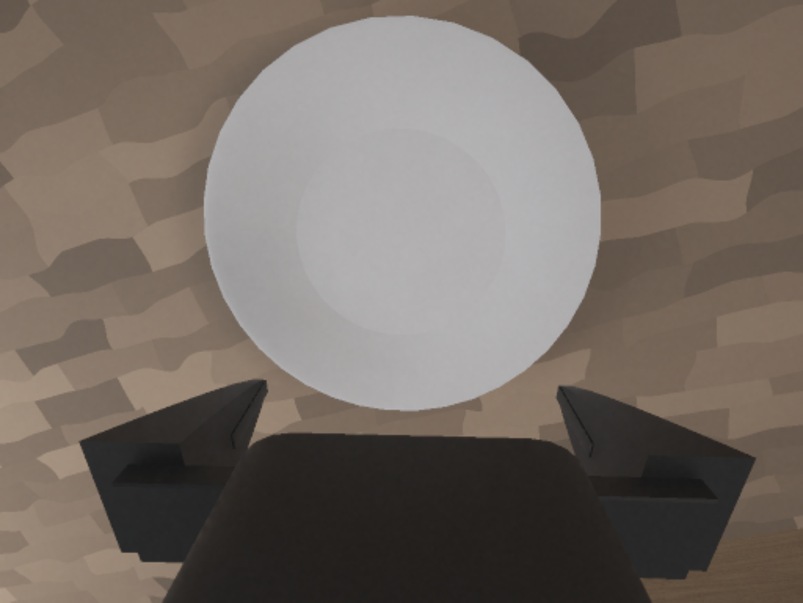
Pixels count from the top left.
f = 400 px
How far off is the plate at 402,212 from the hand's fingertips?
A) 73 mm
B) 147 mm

B

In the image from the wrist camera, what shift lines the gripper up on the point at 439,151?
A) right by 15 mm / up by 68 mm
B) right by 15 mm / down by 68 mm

A

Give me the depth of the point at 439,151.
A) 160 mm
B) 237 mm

B

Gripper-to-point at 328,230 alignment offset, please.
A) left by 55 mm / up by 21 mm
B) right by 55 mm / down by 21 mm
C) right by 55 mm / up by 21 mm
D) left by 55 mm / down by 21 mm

A

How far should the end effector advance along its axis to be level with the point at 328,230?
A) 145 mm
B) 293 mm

A

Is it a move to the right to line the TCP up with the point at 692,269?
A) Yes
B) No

A

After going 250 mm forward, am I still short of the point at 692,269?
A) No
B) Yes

A

